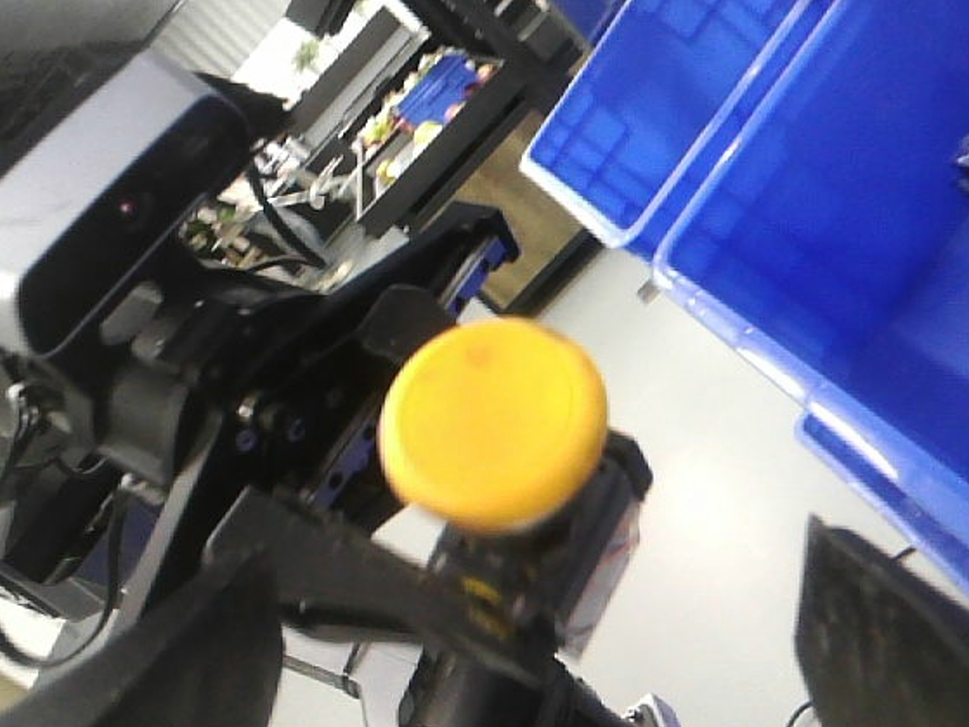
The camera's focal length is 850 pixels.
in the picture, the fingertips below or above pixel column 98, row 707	above
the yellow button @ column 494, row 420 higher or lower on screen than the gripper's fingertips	higher
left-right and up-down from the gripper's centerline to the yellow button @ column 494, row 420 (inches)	left: 0.3, up: 0.5
